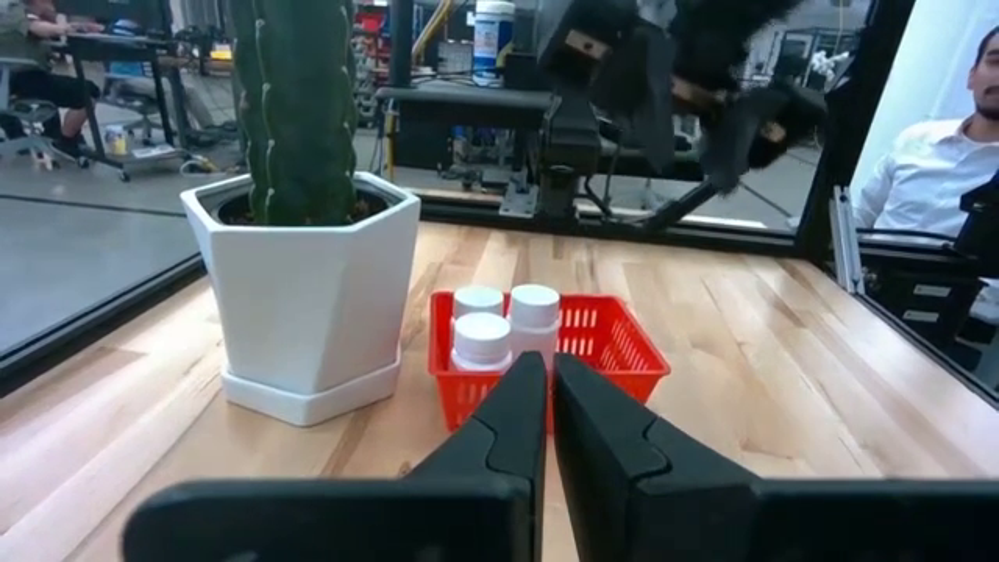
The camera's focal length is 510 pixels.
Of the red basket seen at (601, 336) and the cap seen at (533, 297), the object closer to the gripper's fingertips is the cap.
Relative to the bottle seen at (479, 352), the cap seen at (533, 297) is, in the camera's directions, 4 cm to the right, 4 cm up and 3 cm forward.
